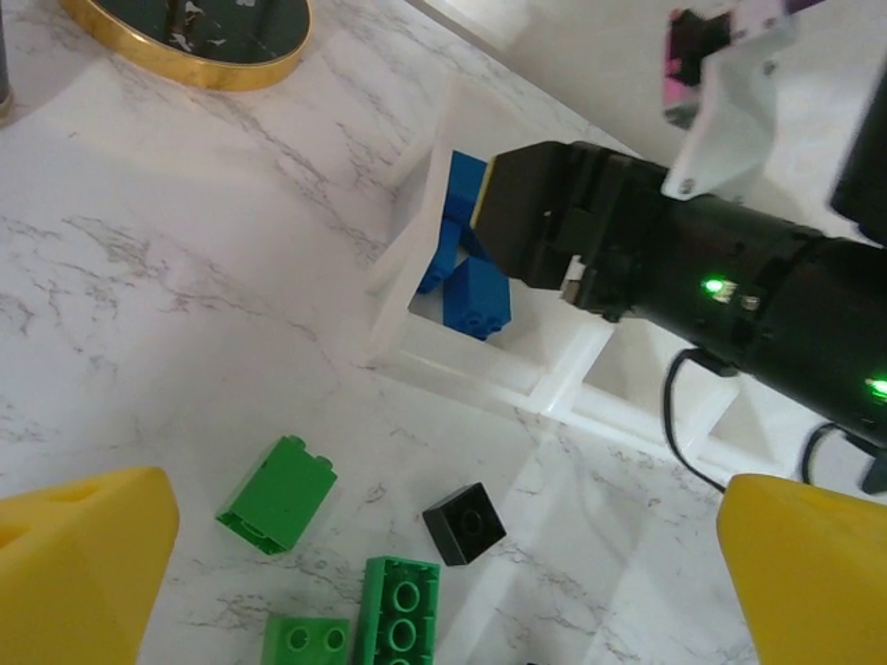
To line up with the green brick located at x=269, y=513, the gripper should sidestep left.
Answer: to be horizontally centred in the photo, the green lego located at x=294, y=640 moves right.
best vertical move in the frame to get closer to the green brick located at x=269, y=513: down
